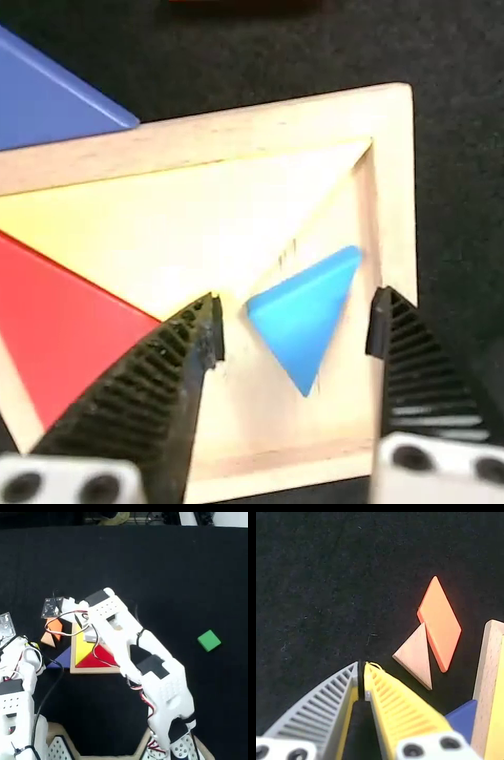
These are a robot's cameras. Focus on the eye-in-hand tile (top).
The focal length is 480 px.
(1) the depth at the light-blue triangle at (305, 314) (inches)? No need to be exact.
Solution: 5 inches
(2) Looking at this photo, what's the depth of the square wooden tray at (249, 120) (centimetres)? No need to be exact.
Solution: 11 centimetres
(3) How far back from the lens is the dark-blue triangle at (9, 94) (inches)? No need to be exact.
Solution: 4 inches
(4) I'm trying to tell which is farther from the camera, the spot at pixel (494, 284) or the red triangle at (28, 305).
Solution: The spot at pixel (494, 284)
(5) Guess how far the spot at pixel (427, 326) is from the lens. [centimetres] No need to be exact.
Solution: 11 centimetres
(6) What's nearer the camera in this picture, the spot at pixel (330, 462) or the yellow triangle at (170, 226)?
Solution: The yellow triangle at (170, 226)
